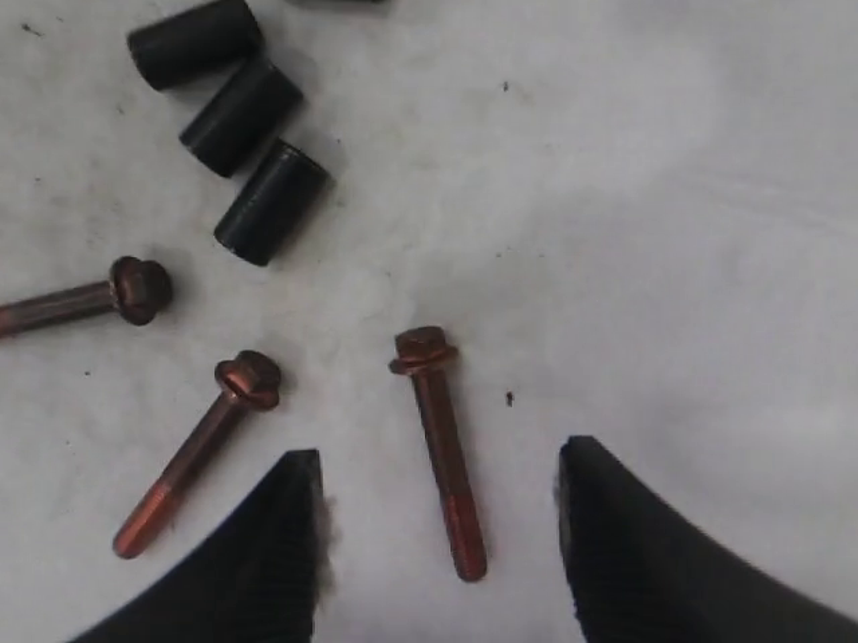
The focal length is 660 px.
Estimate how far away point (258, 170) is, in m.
0.181
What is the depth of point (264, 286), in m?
0.197
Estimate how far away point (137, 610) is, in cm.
7.2
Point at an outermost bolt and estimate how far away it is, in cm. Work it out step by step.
Location: (432, 403)
Endpoints: (419, 327), (452, 556)
Size in pixels = √((452 - 419)² + (556 - 327)²) = 231 px
Physical size ≈ 7.1 cm
Distance = focal length · physical size / size in pixels = 660 · 7.1 / 231 = 20.3 cm
